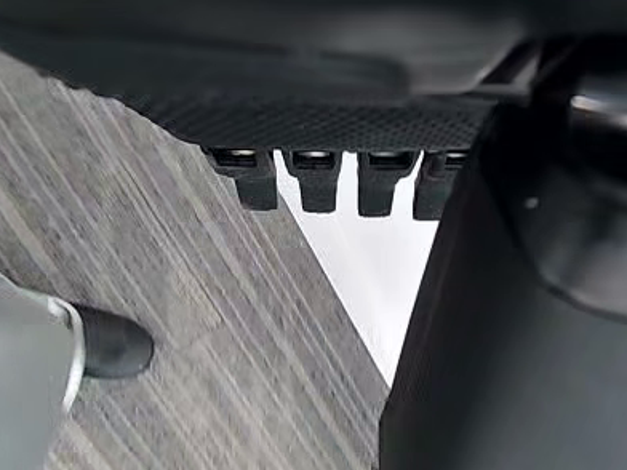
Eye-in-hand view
Using depth, how far is the point at (279, 146) from the point at (258, 342)? -> I'd say 20.6 inches.
How much further from the lens than the point at (237, 125) is the point at (223, 376)? -> About 18.9 inches.
Say the depth of the point at (247, 197). -> I'd estimate 5.9 inches.
Which one is less deep in the scene, the point at (267, 219) or the point at (279, 146)? -> Looks like the point at (279, 146).
How far do you reckon the point at (247, 197) is from the point at (237, 125)? -> roughly 2.7 inches
Estimate the camera's range to the point at (298, 370). -> The depth is 23.6 inches.
